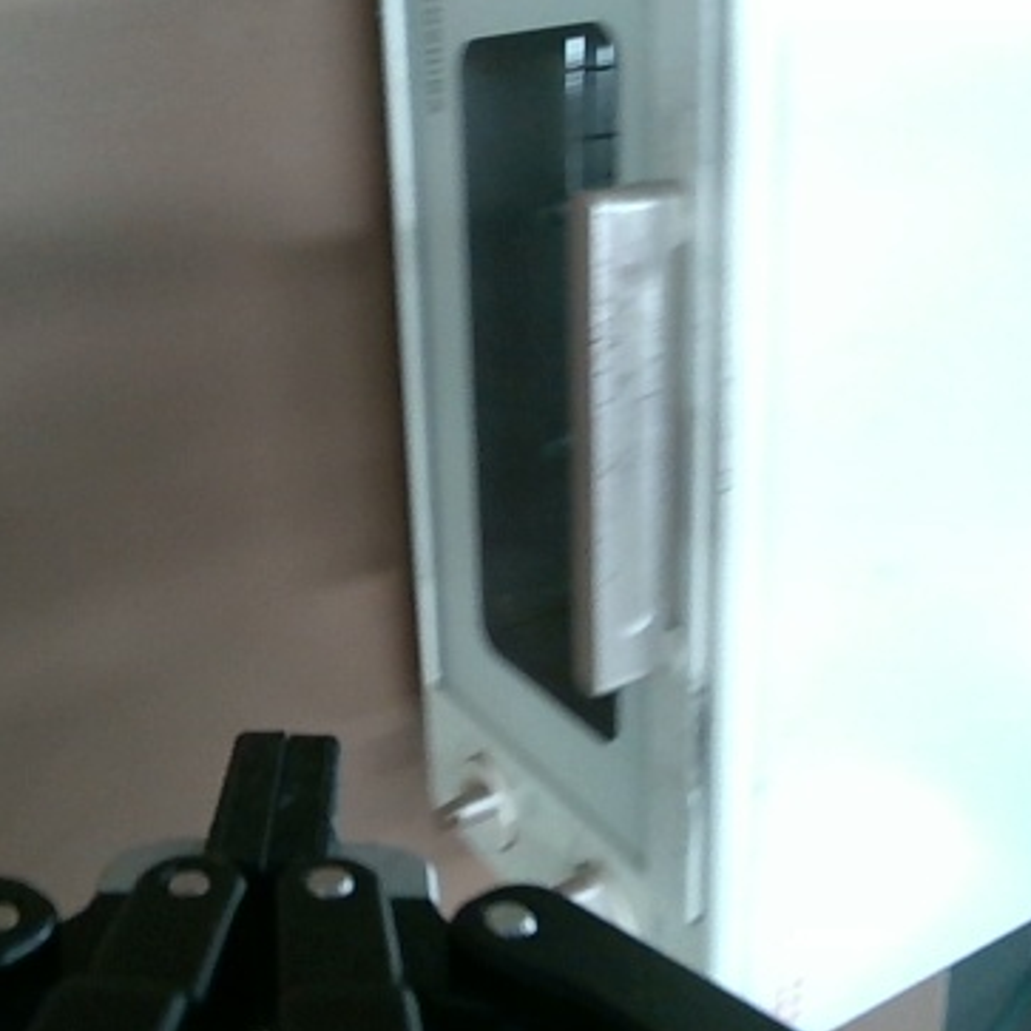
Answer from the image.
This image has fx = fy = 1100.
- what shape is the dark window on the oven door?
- It's a long rectangle with rounded corners.
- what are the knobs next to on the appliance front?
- the door with the dark window
- Hey, how wide's the silver bar handle at column 626, row 435? [centimetres] Round it. Tell me briefly.
- 3 centimeters wide.
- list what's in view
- A white toaster oven with a door handle, dark window and knobs, a brown surface, and a black gripper.
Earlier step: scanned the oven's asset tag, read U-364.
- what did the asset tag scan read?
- The asset tag read U-364.
